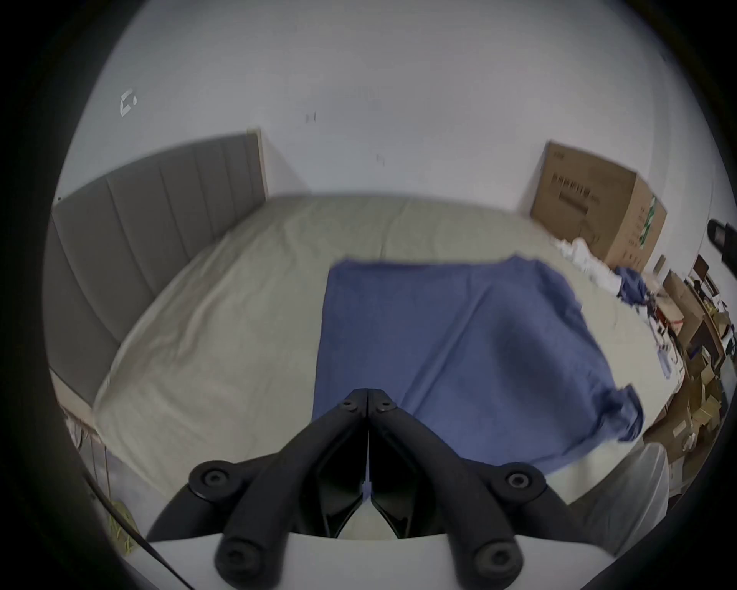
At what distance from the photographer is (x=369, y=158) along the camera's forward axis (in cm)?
90.6

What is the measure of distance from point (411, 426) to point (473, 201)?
4.024 ft

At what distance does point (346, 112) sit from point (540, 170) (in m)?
1.078

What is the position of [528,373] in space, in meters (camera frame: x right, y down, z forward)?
(0.261, 0.127, 0.280)

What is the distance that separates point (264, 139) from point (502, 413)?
51.28 inches

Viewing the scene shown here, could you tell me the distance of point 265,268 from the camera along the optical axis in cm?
46.7

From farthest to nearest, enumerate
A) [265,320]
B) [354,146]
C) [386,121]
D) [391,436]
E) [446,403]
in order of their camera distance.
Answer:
[354,146] → [386,121] → [265,320] → [446,403] → [391,436]

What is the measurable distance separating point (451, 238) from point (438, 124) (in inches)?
25.16

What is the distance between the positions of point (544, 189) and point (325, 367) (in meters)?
1.362

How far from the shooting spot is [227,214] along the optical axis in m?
0.662

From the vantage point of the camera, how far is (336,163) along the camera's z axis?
3.039ft

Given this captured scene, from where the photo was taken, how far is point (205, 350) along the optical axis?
11.46 inches

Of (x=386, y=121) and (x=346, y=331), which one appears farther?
(x=386, y=121)

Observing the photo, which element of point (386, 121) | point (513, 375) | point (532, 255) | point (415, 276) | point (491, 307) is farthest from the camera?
point (386, 121)

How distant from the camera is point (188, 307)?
361 millimetres

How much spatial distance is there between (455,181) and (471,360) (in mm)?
987

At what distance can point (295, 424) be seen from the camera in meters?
0.225

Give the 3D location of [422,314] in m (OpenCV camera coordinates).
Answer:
(0.093, 0.032, 0.376)

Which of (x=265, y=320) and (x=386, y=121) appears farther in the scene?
(x=386, y=121)

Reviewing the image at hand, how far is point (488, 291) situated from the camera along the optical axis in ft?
1.412

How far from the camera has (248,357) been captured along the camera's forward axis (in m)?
0.292

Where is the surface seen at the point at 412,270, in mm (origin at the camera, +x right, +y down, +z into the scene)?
(97, -57, 476)

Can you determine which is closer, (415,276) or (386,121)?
(415,276)
